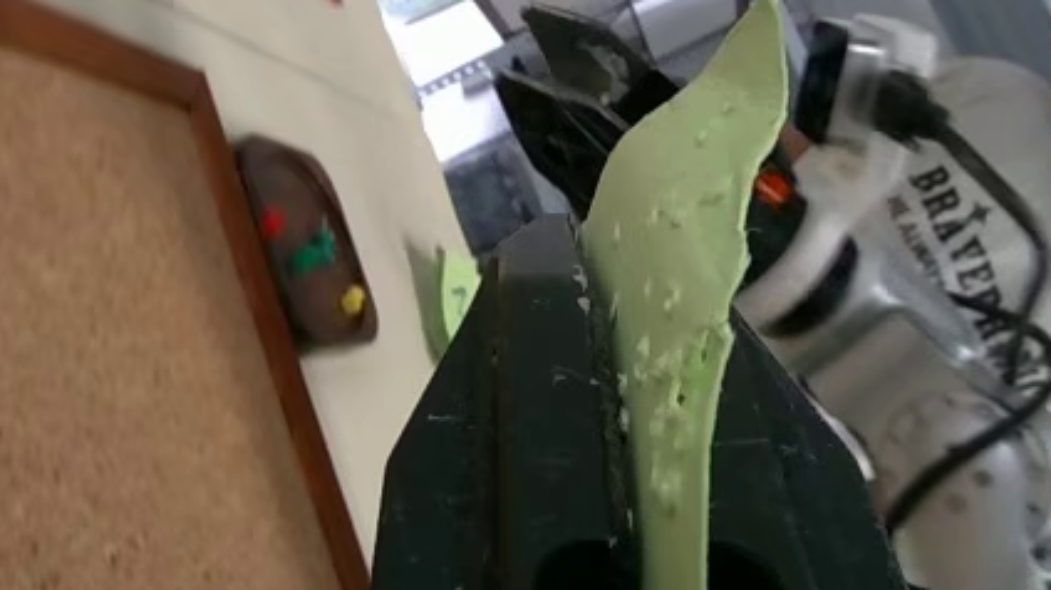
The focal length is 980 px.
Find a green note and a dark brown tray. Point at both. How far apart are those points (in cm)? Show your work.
Green note: pixel (665, 231), depth: about 7.7 cm
Dark brown tray: pixel (283, 182), depth: about 38.6 cm
Difference in the image plane: about 9.5 cm
Depth difference = 38.6 - 7.7 = 30.9 cm
Distance = sqrt(difference in the image plane^2 + depth difference^2) = sqrt(9.5^2 + 30.9^2) = 32.3 cm
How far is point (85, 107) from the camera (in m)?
0.268
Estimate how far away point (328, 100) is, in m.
0.533
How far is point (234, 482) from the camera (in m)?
0.265
